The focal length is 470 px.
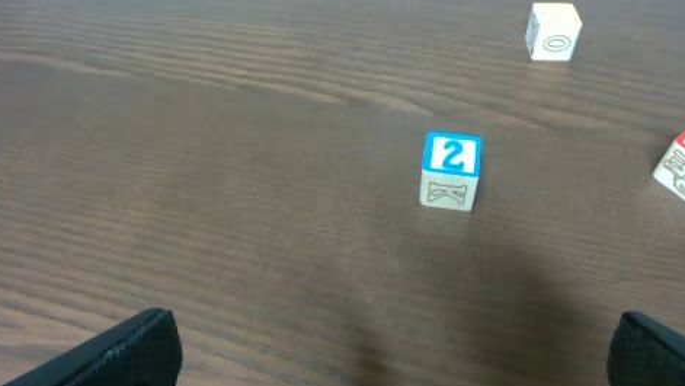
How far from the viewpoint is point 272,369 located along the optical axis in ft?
0.712

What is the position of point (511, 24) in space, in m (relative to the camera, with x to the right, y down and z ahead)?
(0.137, -0.137, 0.366)

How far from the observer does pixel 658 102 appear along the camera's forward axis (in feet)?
0.982

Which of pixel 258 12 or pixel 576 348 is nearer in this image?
pixel 576 348

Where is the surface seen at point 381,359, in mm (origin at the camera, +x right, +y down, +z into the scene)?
(18, 74, 215)

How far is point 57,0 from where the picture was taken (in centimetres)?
43.1

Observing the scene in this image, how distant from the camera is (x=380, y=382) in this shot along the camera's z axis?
209 millimetres

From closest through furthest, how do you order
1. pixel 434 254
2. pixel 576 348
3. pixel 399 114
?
pixel 576 348 → pixel 434 254 → pixel 399 114

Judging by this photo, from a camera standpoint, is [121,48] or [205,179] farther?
[121,48]

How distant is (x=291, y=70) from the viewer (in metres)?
0.347

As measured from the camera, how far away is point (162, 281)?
0.817 feet

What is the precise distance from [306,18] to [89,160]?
0.642 feet

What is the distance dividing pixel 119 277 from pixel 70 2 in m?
0.300

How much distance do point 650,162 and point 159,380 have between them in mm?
287

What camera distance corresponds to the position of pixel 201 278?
0.248 m

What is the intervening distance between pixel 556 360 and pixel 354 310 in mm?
95

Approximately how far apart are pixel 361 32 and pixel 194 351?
0.855 feet

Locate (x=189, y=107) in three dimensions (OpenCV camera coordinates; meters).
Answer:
(-0.103, -0.059, 0.330)

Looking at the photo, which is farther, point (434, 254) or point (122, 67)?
point (122, 67)

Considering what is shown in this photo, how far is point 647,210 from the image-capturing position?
0.248 m

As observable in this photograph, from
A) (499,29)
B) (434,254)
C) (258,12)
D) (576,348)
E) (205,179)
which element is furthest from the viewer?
(258,12)

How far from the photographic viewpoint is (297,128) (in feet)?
1.015

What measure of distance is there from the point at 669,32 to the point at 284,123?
0.311 meters
